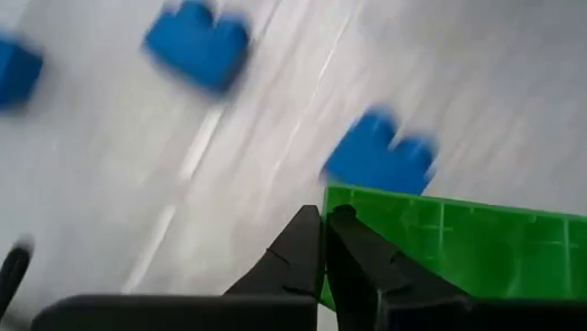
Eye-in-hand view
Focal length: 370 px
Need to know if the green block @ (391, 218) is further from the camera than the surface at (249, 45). No
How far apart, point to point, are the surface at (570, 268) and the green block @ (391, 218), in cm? 5.6
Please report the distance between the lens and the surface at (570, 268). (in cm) 11.2
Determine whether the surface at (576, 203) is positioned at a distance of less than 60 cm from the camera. Yes
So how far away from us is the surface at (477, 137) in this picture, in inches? 11.2
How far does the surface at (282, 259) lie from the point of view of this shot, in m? 0.071
